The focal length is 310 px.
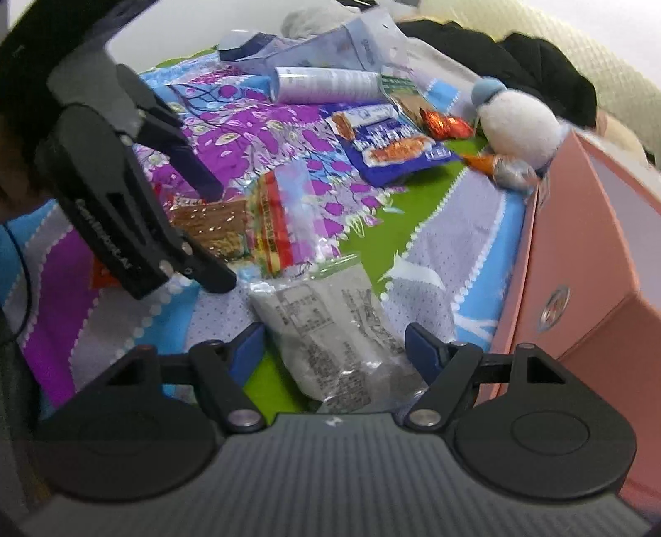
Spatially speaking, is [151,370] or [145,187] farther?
[145,187]

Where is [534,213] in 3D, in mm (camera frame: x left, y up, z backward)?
(-203, 53, -255)

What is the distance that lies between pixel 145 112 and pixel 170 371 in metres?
0.16

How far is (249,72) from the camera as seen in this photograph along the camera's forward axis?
0.43m

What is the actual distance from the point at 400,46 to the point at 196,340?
1.785 feet

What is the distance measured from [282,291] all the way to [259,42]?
1.610ft

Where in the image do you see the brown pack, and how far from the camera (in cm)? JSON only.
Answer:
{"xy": [214, 230], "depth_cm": 20.0}

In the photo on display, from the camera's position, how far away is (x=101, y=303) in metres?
0.16

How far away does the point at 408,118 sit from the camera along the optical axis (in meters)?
0.41

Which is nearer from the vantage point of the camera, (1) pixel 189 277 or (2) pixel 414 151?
(1) pixel 189 277

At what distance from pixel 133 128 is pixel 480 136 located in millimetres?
486

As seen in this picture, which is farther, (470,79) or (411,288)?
(470,79)

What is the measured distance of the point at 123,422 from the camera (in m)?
0.05

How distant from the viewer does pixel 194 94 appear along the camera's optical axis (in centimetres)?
32.3

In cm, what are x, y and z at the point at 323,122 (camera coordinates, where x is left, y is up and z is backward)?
(0.9, 19.0, -36.9)

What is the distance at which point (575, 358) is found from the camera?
0.09m

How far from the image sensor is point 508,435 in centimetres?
4.7

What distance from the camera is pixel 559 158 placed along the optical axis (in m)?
0.25
